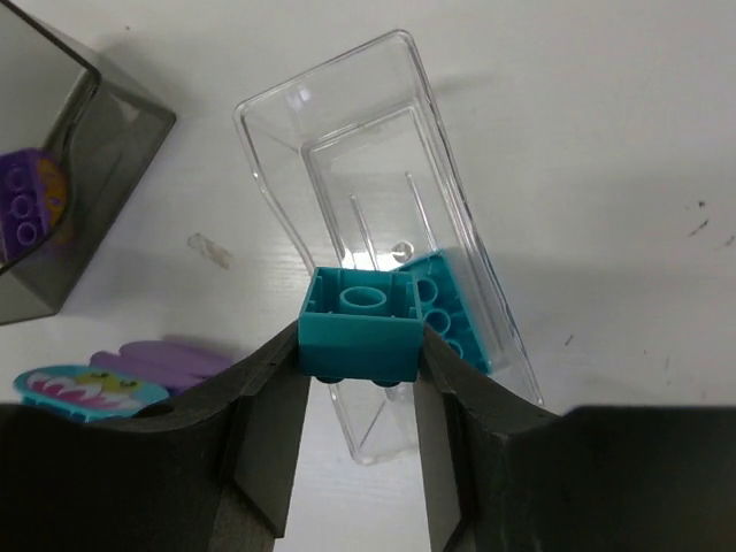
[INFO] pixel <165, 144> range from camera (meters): 0.267
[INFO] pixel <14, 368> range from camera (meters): 0.296
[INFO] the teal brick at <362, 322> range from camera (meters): 0.124
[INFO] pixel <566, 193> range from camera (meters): 0.224
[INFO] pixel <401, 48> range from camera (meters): 0.237
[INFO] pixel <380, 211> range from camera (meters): 0.243
